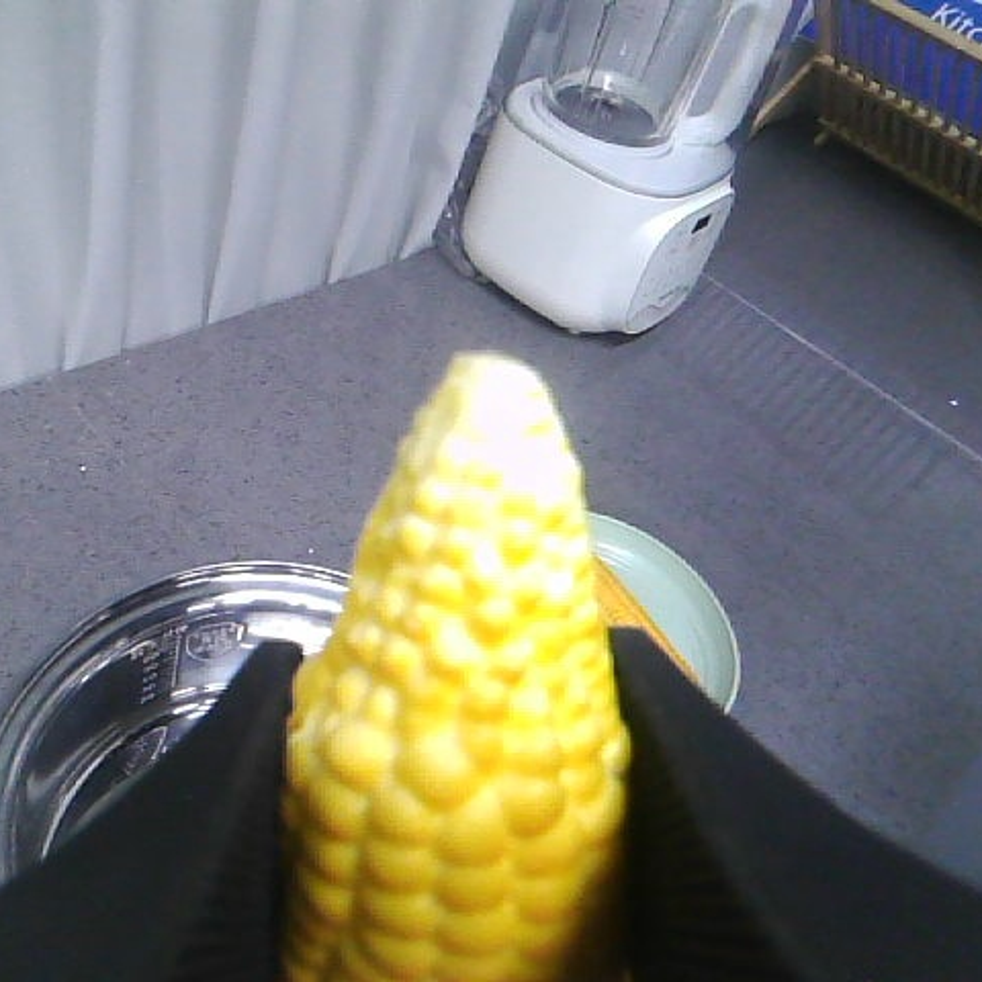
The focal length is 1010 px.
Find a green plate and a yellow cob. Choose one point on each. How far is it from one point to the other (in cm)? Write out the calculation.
Green plate: at (678, 598), depth ≈ 72.6 cm
Yellow cob: at (459, 745), depth ≈ 9.2 cm
Difference across the image ≈ 18.8 cm
Depth difference = 72.6 − 9.2 = 63.4 cm
Straight-line distance = √(difference across the image² + depth difference²) = √(18.8² + 63.4²) = 66.1 cm
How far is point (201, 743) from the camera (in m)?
0.093
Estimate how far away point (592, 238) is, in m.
0.878
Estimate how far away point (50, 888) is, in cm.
7.1
